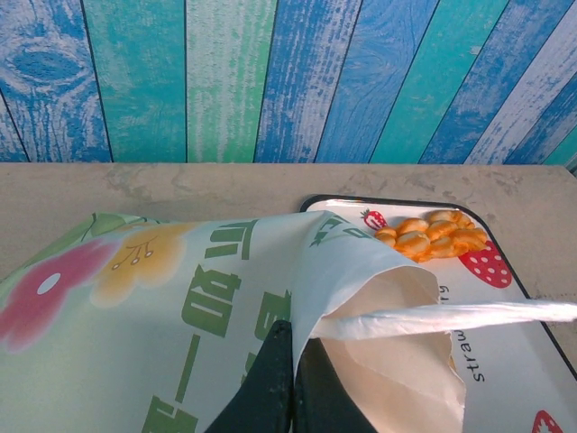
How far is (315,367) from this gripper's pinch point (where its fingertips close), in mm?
29

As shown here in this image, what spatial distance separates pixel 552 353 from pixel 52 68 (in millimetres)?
615

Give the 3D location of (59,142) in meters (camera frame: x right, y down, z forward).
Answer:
(-0.283, -0.092, 0.426)

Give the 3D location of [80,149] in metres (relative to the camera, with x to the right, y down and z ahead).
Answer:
(-0.264, -0.085, 0.440)

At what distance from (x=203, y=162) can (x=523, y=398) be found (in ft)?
1.51

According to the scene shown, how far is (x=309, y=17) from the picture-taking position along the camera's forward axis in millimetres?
389

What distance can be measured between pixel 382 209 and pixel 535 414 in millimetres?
266

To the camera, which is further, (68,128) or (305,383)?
(68,128)

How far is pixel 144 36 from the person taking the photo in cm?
36.6

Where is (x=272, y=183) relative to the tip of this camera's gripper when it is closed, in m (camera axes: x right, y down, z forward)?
(-0.024, -0.078, 0.380)

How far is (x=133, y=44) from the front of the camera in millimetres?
368

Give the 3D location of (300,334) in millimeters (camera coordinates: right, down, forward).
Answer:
(2, 27, 82)

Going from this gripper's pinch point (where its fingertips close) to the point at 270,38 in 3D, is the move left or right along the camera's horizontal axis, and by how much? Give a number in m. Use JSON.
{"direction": "left", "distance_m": 0.023}

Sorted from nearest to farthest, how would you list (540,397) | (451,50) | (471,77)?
1. (540,397)
2. (451,50)
3. (471,77)

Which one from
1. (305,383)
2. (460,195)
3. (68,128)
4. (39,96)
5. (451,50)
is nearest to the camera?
(305,383)

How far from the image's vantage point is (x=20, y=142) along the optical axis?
0.42 meters

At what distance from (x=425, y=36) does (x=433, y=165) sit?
0.700ft

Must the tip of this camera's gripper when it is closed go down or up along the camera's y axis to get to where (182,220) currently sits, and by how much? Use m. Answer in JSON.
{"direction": "up", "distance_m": 0.029}

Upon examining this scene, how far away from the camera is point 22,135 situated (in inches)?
16.15

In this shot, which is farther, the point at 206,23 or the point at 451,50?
the point at 451,50

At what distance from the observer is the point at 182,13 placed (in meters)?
0.36

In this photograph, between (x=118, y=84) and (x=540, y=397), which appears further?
(x=118, y=84)

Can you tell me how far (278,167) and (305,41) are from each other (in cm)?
16.6

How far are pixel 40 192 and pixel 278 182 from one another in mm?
279

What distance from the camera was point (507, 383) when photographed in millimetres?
346

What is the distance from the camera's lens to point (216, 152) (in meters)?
0.49

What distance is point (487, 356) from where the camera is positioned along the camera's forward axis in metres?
0.36
